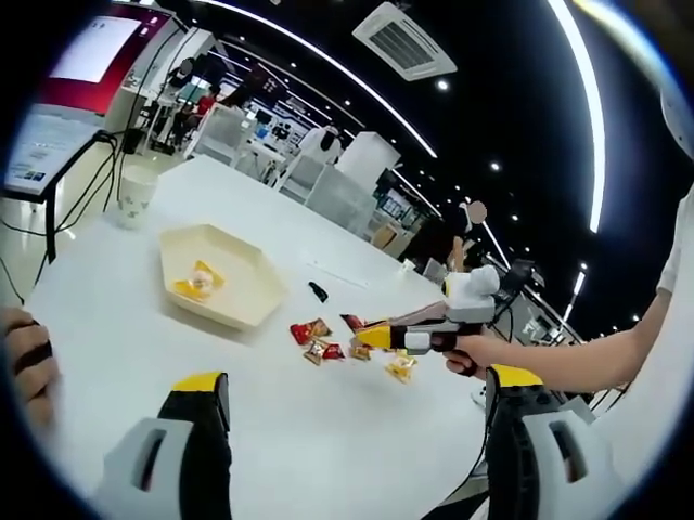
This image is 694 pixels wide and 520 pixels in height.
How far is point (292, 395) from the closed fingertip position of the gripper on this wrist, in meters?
0.16

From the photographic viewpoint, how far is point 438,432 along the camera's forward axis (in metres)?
0.30

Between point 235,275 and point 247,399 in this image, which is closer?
point 247,399

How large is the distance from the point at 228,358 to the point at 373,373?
0.24 metres

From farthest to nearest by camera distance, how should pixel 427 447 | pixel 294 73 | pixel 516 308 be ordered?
pixel 516 308, pixel 294 73, pixel 427 447

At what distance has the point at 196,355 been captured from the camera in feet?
0.61

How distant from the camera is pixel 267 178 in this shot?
2531mm

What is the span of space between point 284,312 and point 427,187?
5308mm

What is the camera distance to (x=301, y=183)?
78.35 inches

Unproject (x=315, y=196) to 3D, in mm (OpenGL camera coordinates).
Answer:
(-206, 368, -1183)

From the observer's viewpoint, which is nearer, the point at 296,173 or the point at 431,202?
the point at 296,173

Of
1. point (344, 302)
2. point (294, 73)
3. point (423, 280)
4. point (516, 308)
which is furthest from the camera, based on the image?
point (516, 308)

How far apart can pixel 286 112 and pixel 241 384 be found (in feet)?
20.18

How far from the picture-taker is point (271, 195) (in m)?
0.90

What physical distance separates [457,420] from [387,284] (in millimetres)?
583

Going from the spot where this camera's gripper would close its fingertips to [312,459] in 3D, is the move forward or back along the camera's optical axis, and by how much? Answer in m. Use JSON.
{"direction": "forward", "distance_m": 0.042}

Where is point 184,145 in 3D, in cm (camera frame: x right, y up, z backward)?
(-281.2, 199.4, -264.9)

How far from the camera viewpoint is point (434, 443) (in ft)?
0.89

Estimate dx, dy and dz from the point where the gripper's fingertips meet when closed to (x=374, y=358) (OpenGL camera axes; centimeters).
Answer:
(4.3, -12.5, -28.2)

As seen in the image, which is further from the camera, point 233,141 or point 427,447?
point 233,141

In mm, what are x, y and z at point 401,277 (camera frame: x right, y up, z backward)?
(248, -66, -1148)

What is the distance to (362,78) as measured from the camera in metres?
2.93

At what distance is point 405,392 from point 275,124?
612.1 centimetres

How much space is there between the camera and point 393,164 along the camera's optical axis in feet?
16.15

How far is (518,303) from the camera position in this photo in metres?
4.87

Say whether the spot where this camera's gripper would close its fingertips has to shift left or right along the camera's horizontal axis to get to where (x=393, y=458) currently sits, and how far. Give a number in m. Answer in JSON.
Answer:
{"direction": "right", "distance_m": 0.054}

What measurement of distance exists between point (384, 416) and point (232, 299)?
279 millimetres
